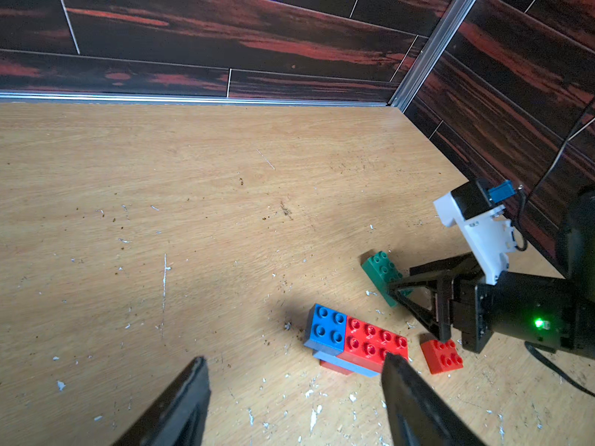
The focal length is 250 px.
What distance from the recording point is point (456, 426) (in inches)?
2.43

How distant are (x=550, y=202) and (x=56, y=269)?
0.806 meters

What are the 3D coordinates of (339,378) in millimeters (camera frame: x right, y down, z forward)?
(43, 150, 256)

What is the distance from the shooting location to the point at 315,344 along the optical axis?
0.219m

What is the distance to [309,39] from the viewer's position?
49.9 centimetres

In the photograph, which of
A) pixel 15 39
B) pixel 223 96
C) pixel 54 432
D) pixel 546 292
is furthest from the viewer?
pixel 223 96

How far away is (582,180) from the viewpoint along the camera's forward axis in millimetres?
485

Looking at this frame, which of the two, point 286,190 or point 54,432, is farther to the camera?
point 286,190

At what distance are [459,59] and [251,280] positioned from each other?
27.32 inches

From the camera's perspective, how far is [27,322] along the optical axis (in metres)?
0.203

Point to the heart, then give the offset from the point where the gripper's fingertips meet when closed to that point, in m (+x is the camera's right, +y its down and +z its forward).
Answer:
[351, 335], offset (0.051, 0.044, 0.131)

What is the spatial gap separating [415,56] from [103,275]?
80.0 cm

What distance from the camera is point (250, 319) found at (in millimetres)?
261

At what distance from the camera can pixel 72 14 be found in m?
0.320

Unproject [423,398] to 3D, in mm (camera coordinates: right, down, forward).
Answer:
(35, 46, 70)

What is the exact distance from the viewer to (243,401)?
0.722 ft

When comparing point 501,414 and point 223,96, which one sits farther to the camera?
point 223,96

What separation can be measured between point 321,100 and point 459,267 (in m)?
0.488
